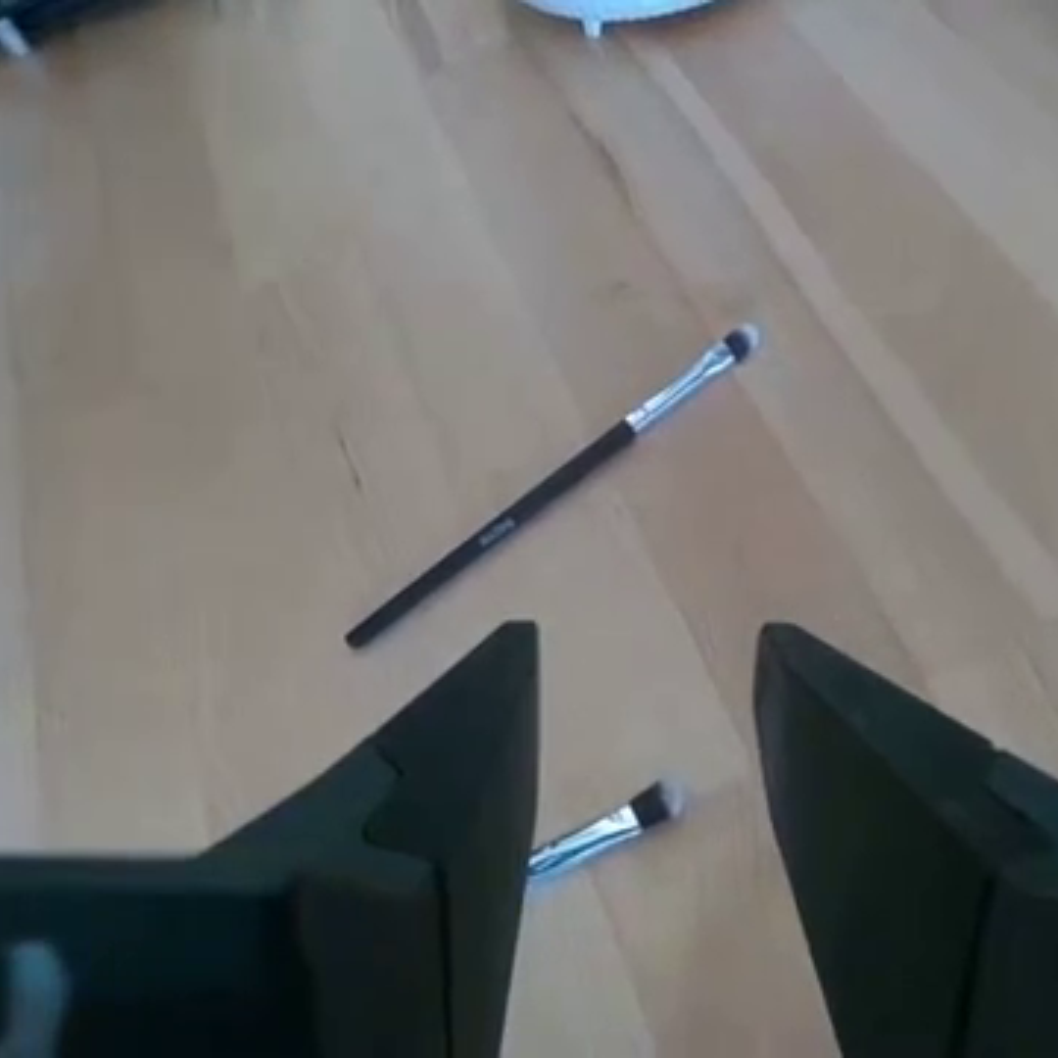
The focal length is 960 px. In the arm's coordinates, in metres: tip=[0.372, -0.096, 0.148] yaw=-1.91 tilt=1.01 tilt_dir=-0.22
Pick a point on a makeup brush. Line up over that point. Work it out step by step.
Makeup brush: at (721, 357)
Spot straight below the gripper: (724, 970)
Gap right in the image ≈ 0.017 m
Gap up in the image ≈ 0.174 m
Image right, in the arm's axes = (cos(yaw), sin(yaw)) = (cos(-1.91), sin(-1.91)) = (-0.333, -0.943)
Image up, in the arm's axes = (-sin(yaw), cos(yaw)) = (0.943, -0.333)
Move = gap right · image right + gap up · image up = 0.017 · (-0.333, -0.943) + 0.174 · (0.943, -0.333) = (0.158, -0.074) m
New position = tip + move = (0.372, -0.096) + (0.158, -0.074) = (0.530, -0.170) m
Distance to move = √(0.158² + (-0.074)²) = 0.174 m
Lined up before the move (within 0.02 m)? 0.174 ≥ 0.02, so no
